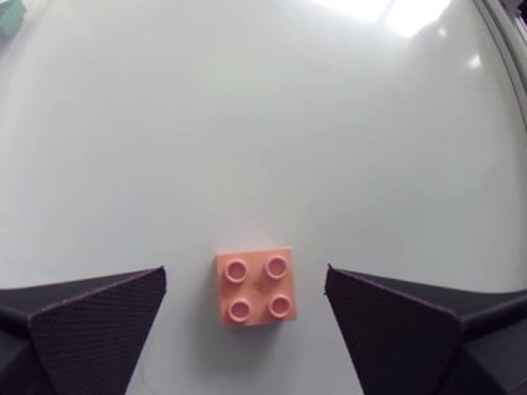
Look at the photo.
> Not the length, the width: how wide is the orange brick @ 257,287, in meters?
Roughly 0.031 meters.
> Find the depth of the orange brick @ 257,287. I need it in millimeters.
Roughly 108 millimeters.
